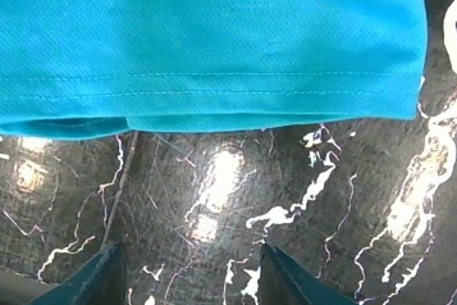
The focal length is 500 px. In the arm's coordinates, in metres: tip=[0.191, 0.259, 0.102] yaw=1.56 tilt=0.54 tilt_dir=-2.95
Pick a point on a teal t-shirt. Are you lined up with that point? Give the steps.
Teal t-shirt: pixel (167, 5)
Going straight down, the gripper lands at: (215, 166)
Error right in the image ≈ -0.015 m
Error up in the image ≈ 0.071 m
Image right, in the arm's axes = (cos(yaw), sin(yaw)) = (cos(1.56), sin(1.56)) = (0.011, 1.000)
Image up, in the arm's axes = (-sin(yaw), cos(yaw)) = (-1.000, 0.011)
Move = error right * image right + error up * image up = -0.015 * (0.011, 1.000) + 0.071 * (-1.000, 0.011) = (-0.071, -0.014) m
New position = tip + move = (0.191, 0.259) + (-0.071, -0.014) = (0.120, 0.245) m
Length of the move = sqrt((-0.071)^2 + (-0.014)^2) = 0.072 m
Lined up (within 0.02 m)? 0.072 >= 0.02, so no
